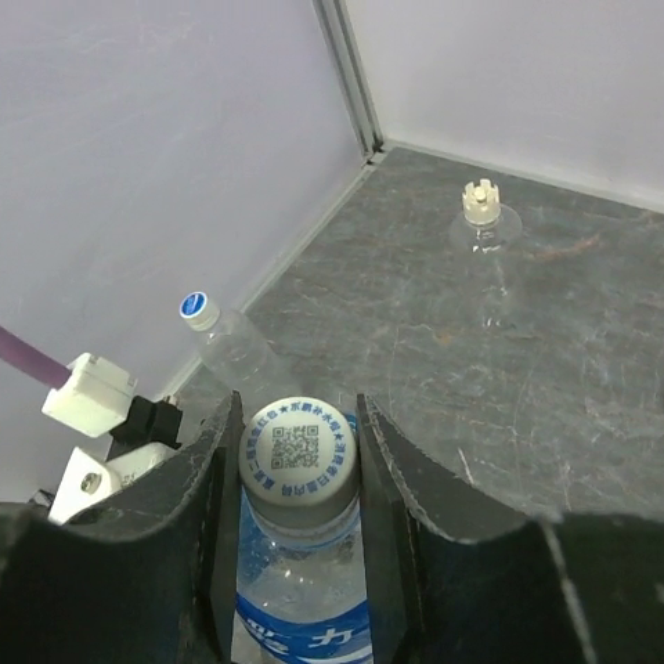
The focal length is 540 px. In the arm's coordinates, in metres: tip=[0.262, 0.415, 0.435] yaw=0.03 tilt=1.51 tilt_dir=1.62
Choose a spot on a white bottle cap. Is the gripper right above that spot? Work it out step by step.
White bottle cap: pixel (298, 462)
Spot straight below the gripper: (469, 626)
Offset right in the image ~ 0.003 m
Offset up in the image ~ -0.022 m, after correcting for the viewing angle (in raw pixels, the point is above the landing spot)
Image right, in the arm's axes = (cos(yaw), sin(yaw)) = (cos(0.03), sin(0.03)) = (1.000, 0.030)
Image up, in the arm's axes = (-sin(yaw), cos(yaw)) = (-0.030, 1.000)
Move = offset right * image right + offset up * image up = 0.003 * (1.000, 0.030) + (-0.022) * (-0.030, 1.000) = (0.004, -0.022) m
New position = tip + move = (0.262, 0.415) + (0.004, -0.022) = (0.266, 0.393) m
Distance to move = sqrt(0.004**2 + (-0.022)**2) = 0.022 m
Lined up (within 0.02 m)? 0.022 >= 0.02, so no
